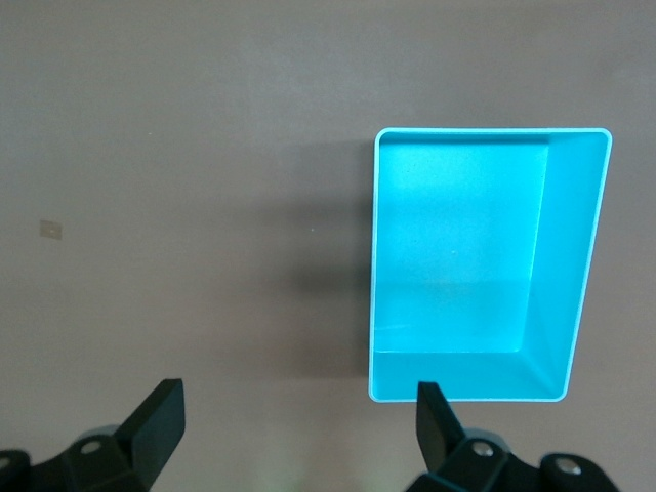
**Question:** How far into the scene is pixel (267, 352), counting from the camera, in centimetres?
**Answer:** 57.7 centimetres

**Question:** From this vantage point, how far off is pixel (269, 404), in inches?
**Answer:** 23.6 inches

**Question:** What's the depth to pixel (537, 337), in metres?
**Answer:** 0.530 metres

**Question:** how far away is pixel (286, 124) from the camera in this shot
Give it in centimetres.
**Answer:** 49.3 centimetres

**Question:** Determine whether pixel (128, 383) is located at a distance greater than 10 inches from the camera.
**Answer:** Yep

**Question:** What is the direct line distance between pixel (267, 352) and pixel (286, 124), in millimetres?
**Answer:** 319 millimetres

